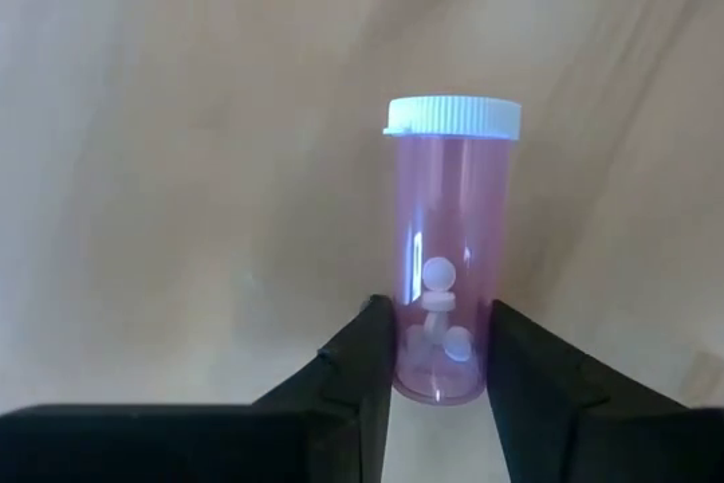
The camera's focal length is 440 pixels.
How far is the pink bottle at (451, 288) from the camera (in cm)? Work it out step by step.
True size ≈ 6.6 cm
Edges: (451, 95), (451, 404)
Apparent size = 404 − 95 = 309 px
Depth = focal length × true size ÷ apparent size = 440 × 6.6 ÷ 309 = 9.4 cm
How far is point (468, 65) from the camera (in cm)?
10.7
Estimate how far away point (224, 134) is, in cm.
10.5
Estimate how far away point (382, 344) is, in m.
0.08
